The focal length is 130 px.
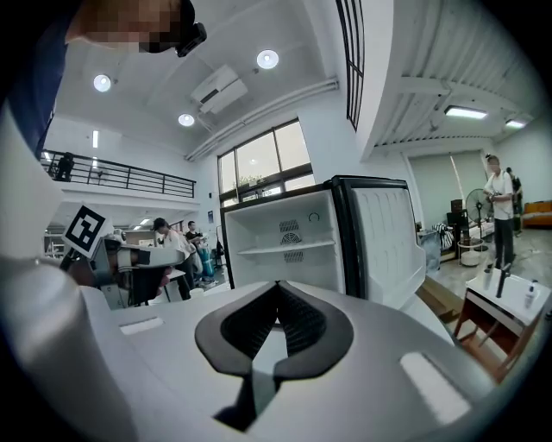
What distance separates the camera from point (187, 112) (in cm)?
300.6

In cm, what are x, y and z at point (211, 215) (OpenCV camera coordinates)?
(-244.1, -10.7, 448.5)

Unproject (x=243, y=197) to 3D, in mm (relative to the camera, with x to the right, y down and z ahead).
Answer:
(-1185, -725, 4365)

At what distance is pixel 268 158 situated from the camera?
4005 mm

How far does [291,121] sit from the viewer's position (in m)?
3.660

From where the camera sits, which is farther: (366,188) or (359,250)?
(366,188)

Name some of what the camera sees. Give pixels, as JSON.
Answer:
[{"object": "fridge", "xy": [288, 245]}]

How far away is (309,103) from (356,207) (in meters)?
4.480

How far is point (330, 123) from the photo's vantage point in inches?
112.07

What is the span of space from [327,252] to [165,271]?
55.8cm

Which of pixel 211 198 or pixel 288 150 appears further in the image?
pixel 211 198

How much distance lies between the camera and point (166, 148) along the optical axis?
3.753 m

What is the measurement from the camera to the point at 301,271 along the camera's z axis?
22.53 inches

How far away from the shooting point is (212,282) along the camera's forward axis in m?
2.799

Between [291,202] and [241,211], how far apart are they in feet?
0.571

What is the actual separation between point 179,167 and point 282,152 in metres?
4.142

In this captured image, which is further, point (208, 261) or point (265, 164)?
point (265, 164)

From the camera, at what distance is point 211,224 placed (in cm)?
446.3
